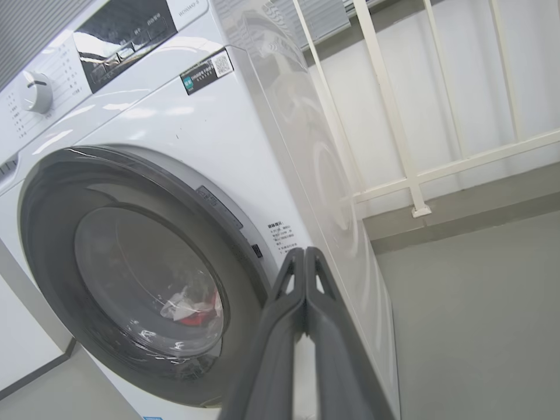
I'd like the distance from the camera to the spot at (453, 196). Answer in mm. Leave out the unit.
1111
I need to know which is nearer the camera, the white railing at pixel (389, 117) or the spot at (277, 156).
spot at (277, 156)
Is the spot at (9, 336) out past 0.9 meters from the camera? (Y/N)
Y
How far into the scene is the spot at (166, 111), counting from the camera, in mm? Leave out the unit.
345
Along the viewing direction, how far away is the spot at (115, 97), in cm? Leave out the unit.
35.8
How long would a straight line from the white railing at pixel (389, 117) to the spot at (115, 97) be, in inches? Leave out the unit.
35.7
